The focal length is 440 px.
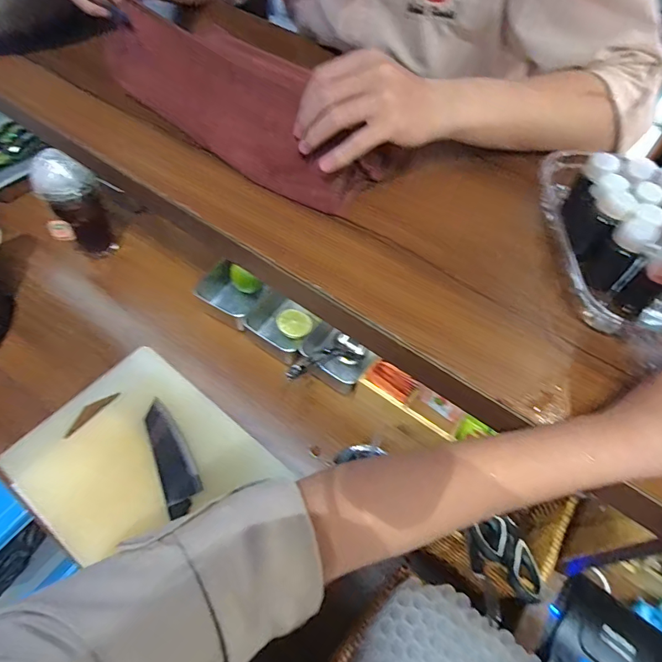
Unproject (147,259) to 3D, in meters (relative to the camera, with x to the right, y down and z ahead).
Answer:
(-0.408, -0.158, 0.980)

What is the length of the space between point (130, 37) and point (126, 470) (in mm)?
538

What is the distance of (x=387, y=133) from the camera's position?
1.254ft

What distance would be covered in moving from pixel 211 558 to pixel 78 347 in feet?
2.145

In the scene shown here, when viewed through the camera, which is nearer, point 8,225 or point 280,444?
point 280,444

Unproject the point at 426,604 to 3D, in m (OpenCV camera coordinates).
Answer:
(0.077, 0.223, 0.359)

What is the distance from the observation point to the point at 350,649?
1.288ft

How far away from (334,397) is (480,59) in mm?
485

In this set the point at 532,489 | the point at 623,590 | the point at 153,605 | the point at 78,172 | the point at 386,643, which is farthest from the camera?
the point at 78,172

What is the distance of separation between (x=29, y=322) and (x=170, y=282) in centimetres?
37.8

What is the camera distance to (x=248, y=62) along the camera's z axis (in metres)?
0.655

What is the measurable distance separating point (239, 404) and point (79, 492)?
244 mm

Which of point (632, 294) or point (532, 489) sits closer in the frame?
point (532, 489)

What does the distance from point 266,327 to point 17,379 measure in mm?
429

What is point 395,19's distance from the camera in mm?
514

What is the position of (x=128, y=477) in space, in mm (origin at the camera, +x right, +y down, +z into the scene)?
(-278, 201, 604)

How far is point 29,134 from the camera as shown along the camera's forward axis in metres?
0.892

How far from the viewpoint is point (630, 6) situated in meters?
0.428

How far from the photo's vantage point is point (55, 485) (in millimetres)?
595

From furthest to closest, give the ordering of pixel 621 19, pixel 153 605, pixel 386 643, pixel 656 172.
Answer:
pixel 621 19
pixel 656 172
pixel 386 643
pixel 153 605

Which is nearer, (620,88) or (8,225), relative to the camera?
(620,88)

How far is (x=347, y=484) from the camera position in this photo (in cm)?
29.0

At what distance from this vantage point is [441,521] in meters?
0.281
